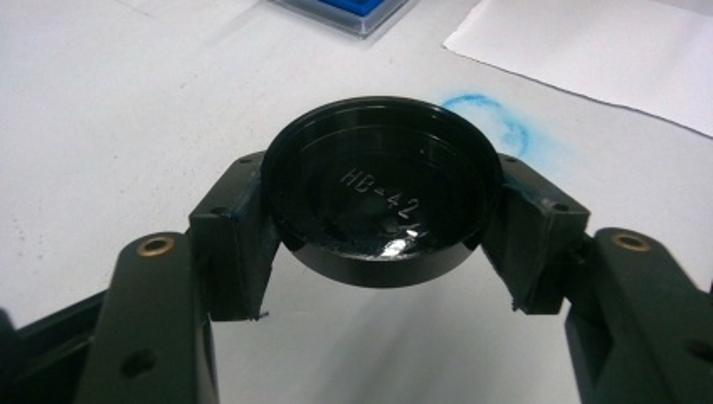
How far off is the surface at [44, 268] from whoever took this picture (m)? 0.154
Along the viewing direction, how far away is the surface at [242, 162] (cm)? 10.0
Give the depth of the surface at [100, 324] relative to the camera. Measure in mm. 56
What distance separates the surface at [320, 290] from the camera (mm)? 142
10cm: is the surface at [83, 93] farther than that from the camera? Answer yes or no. yes
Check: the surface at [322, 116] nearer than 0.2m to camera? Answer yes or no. yes
